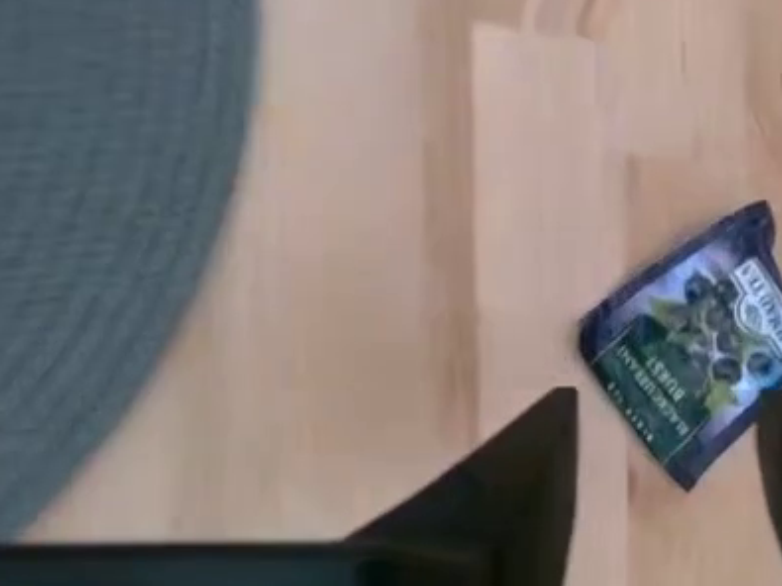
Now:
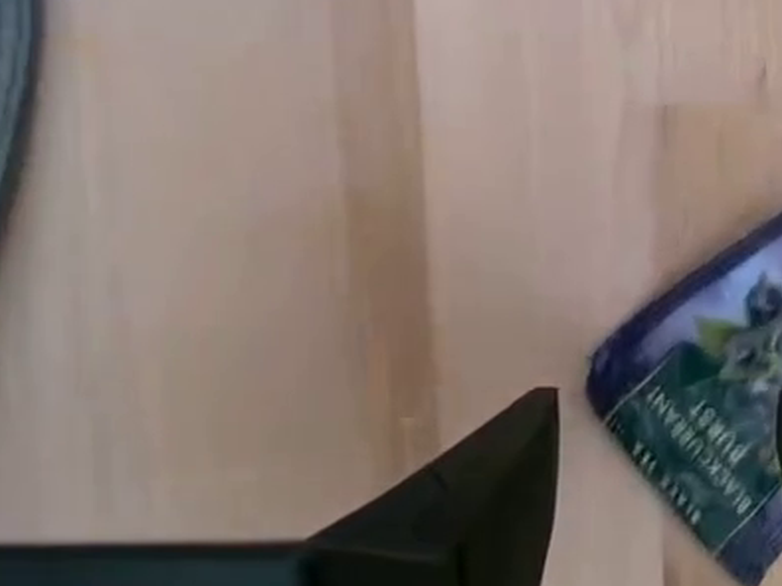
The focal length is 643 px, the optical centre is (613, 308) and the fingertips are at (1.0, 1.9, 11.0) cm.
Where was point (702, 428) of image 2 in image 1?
[654, 375]
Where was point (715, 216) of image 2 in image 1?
[664, 229]
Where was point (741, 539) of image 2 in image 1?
[681, 455]
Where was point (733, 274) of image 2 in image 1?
[676, 268]
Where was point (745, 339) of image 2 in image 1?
[684, 313]
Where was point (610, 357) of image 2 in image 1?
[594, 324]
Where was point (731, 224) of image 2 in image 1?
[675, 235]
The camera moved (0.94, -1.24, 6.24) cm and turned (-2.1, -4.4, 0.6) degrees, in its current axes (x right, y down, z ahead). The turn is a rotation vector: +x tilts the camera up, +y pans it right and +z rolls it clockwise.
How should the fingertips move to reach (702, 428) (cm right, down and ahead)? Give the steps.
In image 1: (654, 375)
Lens distortion: small
With the camera's turn undone = (654, 375) rotated by (2.1, 4.4, -0.6) degrees = (704, 351)
Disparity in y = 351 - 428 = -77 px
Pixels from centre = 351 - 308 = 43 px
Depth = (focal length * move down - pixels from centre * move ahead) / disparity = (643 * (-1.24) - 43 * 6.24) / (-77) = (-797.32 - 268.32) / (-77) = -1065.64 / (-77) = 13.8 cm
Right of the camera = (x - centre x) * depth / focal length = (702 - 613) * 13.8 / 643 = 1.9 cm
Down from the camera = (y - centre y) * depth / focal length = (428 - 308) * 13.8 / 643 = 2.6 cm
From the fingertips = (right, down, depth) - fingertips = (1.9, 2.6, 13.8) - (1.0, 1.9, 11.0) = (0.9, 0.7, 2.8) cm
Would the fingertips close on that exact spot? no
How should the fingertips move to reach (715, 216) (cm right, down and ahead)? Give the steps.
In image 1: (664, 229)
Lens distortion: small, but there's too little parallax to triangulate reliably
Depth: about 13.8 cm
Right of the camera = (x - centre x) * depth / focal length = (715 - 613) * 13.8 / 643 = 2.2 cm
Down from the camera = (y - centre y) * depth / focal length = (216 - 308) * 13.8 / 643 = -2.0 cm
From the fingertips = (right, down, depth) - fingertips = (2.2, -2.0, 13.8) - (1.0, 1.9, 11.0) = (1.2, -3.9, 2.8) cm
Would the fingertips close on that exact spot? no
